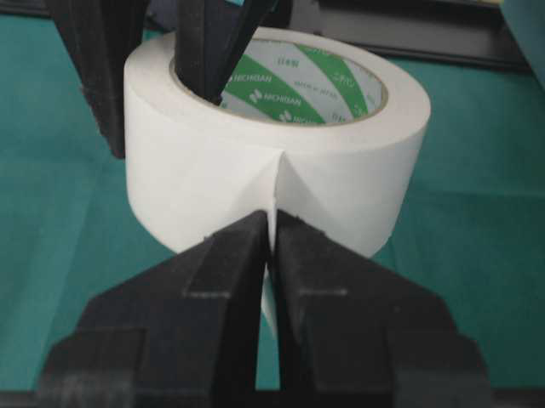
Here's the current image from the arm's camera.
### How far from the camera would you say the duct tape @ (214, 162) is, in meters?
Approximately 0.161 meters.

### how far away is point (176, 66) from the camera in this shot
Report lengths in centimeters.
It's roughly 18.9 centimeters from the lens.

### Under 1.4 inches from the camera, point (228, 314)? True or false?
false

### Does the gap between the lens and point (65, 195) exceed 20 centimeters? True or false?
true

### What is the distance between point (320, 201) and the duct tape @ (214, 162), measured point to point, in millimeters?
~34 millimeters

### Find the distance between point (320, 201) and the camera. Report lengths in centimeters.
I'd say 16.6 centimeters.

